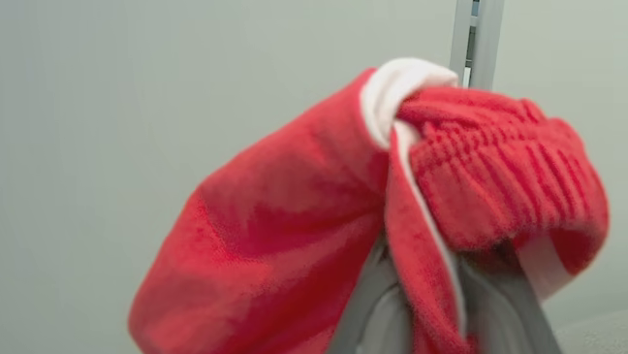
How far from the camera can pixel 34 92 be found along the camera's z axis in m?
0.58

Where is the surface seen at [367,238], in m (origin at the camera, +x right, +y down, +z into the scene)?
(0.010, 0.011, 0.090)

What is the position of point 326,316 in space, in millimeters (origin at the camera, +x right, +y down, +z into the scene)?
(3, 28, 97)

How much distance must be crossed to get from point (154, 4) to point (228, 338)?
0.56 metres

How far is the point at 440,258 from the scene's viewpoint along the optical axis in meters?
0.07

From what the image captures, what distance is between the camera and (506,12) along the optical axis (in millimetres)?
711

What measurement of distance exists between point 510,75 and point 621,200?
40.5cm

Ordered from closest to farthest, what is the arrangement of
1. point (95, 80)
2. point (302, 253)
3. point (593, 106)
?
point (302, 253) < point (95, 80) < point (593, 106)

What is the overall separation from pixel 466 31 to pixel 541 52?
15.6 centimetres

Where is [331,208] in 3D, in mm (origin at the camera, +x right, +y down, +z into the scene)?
(4, 6, 90)

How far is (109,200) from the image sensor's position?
2.072 ft

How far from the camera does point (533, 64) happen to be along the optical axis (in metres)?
0.75

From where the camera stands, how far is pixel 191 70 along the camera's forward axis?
61.9 cm

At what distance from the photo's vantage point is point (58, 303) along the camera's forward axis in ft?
2.12

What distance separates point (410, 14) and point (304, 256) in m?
0.65

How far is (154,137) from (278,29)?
201mm

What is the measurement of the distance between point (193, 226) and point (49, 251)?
59.1 centimetres

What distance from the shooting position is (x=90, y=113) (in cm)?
60.4

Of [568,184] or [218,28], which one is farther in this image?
[218,28]

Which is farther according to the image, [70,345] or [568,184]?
[70,345]

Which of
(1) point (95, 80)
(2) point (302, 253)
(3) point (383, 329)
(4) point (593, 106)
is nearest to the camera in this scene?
(3) point (383, 329)

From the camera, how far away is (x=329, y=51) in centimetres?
65.6

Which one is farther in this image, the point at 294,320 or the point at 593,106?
the point at 593,106
